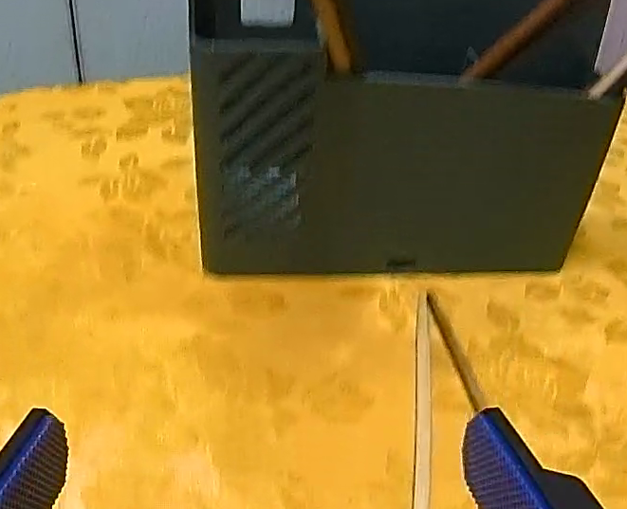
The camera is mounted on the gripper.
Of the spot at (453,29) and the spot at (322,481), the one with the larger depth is the spot at (453,29).
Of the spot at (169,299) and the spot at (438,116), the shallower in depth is the spot at (438,116).
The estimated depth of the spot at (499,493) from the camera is 10 cm.
